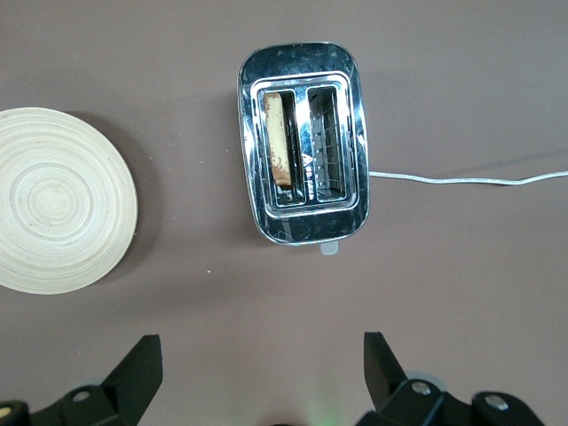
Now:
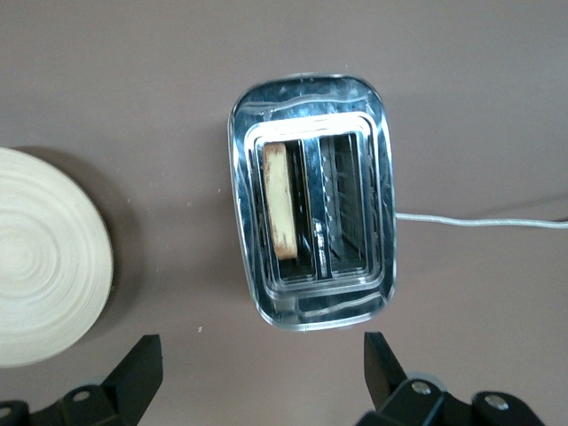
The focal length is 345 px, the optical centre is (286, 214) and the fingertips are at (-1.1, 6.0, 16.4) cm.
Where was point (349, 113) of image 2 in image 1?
[330, 71]
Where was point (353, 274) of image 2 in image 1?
[335, 201]
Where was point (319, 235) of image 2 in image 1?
[307, 168]
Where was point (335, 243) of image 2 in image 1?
[322, 187]
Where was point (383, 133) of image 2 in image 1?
[357, 87]
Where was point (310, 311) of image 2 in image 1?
[300, 232]
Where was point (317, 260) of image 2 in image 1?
[306, 189]
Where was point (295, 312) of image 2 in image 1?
[289, 233]
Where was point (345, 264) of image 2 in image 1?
[329, 196]
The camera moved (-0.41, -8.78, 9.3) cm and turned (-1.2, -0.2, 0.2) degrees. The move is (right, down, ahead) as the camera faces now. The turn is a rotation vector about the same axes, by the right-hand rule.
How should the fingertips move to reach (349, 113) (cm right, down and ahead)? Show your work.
Same point in image 1: (330, 71)
Lens distortion: small
With the camera's turn undone = (330, 71) rotated by (1.2, 0.2, -0.2) degrees = (331, 62)
Parallax in y = 62 − 113 = -51 px
Pixels from centre = 62 − 214 = -152 px
Depth = (focal length × move down − pixels from centre × move ahead) ÷ parallax = (345 × (-8.78) − (-152) × 9.3) ÷ (-51) = (-3029.1 − (-1413.6)) ÷ (-51) = -1615.5 ÷ (-51) = 31.7 cm
Right of the camera = (x − centre x) × depth ÷ focal length = (349 − 286) × 31.7 ÷ 345 = 5.8 cm
Down from the camera = (y − centre y) × depth ÷ focal length = (113 − 214) × 31.7 ÷ 345 = -9.3 cm
Offset = (right, down, depth) − fingertips = (5.8, -9.3, 31.7) − (-1.1, 6.0, 16.4) = (6.9, -15.3, 15.3) cm
Is that point where the fingertips would close? no
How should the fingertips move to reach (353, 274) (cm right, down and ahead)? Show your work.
Same point in image 1: (335, 201)
Lens distortion: small
With the camera's turn undone = (335, 201) rotated by (1.2, 0.2, -0.2) degrees = (336, 194)
Parallax in y = 194 − 274 = -80 px
Pixels from centre = 194 − 214 = -20 px
Depth = (focal length × move down − pixels from centre × move ahead) ÷ parallax = (345 × (-8.78) − (-20) × 9.3) ÷ (-80) = (-3029.1 − (-186)) ÷ (-80) = -2843.1 ÷ (-80) = 35.5 cm
Right of the camera = (x − centre x) × depth ÷ focal length = (353 − 286) × 35.5 ÷ 345 = 6.9 cm
Down from the camera = (y − centre y) × depth ÷ focal length = (274 − 214) × 35.5 ÷ 345 = 6.2 cm
Offset = (right, down, depth) − fingertips = (6.9, 6.2, 35.5) − (-1.1, 6.0, 16.4) = (8.0, 0.2, 19.1) cm
Is that point where the fingertips would close? no
